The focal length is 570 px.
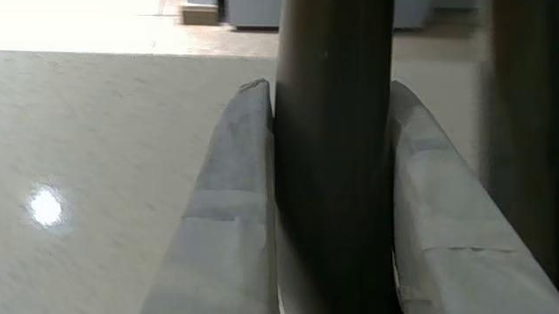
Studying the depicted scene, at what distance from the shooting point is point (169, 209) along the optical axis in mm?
322

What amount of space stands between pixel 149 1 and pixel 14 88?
5.540 ft

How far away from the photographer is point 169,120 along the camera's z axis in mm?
365

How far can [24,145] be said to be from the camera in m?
0.349

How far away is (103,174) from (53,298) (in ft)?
0.261

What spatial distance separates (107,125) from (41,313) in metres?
0.126

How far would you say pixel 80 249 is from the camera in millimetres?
305

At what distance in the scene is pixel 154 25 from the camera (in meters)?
1.875

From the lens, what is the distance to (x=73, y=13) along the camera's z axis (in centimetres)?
191.3

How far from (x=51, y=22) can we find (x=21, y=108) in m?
1.676

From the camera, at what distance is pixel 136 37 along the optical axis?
183.5 centimetres

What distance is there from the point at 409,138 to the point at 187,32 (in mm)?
1824

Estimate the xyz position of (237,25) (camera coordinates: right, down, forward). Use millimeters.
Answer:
(-143, -433, 1867)

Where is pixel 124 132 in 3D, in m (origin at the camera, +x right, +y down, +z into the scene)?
(-0.099, -0.016, 0.359)

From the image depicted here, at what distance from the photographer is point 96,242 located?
1.008 ft

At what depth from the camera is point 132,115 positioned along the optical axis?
368 millimetres

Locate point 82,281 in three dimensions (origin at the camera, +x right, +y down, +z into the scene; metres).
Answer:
(-0.101, 0.064, 0.293)
